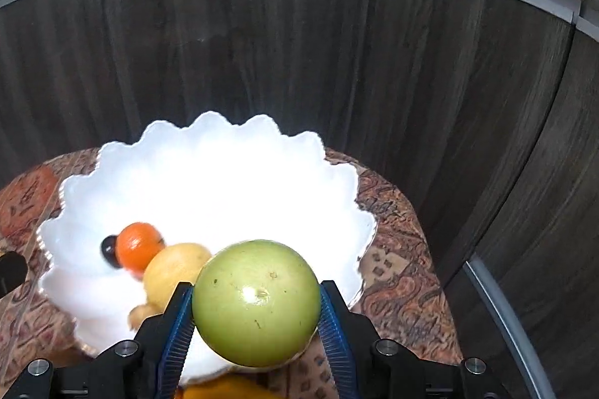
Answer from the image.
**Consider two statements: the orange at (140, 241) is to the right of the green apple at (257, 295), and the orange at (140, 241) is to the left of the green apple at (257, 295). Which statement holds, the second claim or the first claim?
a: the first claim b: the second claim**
b

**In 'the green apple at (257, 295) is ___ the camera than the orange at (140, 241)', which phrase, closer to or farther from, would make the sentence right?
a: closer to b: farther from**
a

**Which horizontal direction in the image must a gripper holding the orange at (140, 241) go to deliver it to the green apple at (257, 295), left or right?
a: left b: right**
b

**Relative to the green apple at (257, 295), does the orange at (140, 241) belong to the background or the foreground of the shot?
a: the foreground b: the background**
b

